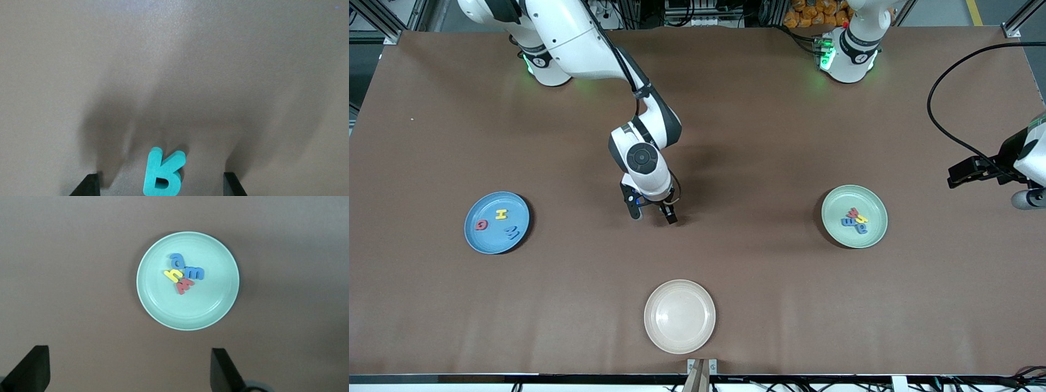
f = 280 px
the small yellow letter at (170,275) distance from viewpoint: 21.8 inches
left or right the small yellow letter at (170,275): right
